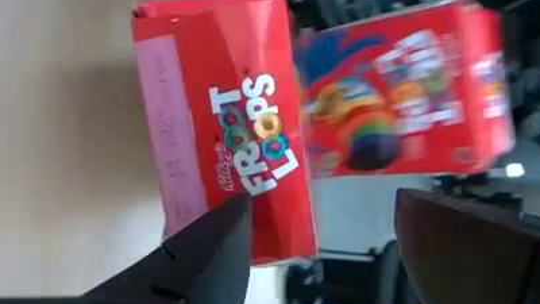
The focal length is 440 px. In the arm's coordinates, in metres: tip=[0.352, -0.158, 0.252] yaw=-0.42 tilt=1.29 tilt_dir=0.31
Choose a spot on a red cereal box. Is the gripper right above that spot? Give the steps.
Red cereal box: at (402, 72)
Going straight down, the gripper lands at: (28, 231)
Gap right in the picture ≈ 0.073 m
Gap up in the picture ≈ 0.072 m
Picture right, in the arm's axes = (cos(yaw), sin(yaw)) = (cos(-0.42), sin(-0.42)) = (0.913, -0.408)
Picture up, in the arm's axes = (-sin(yaw), cos(yaw)) = (0.408, 0.913)
Move = gap right * picture right + gap up * picture up = 0.073 * (0.913, -0.408) + 0.072 * (0.408, 0.913) = (0.096, 0.036) m
New position = tip + move = (0.352, -0.158) + (0.096, 0.036) = (0.448, -0.122) m
Length of the move = sqrt(0.096^2 + 0.036^2) = 0.103 m
Lined up (within 0.02 m)? 0.103 >= 0.02, so no
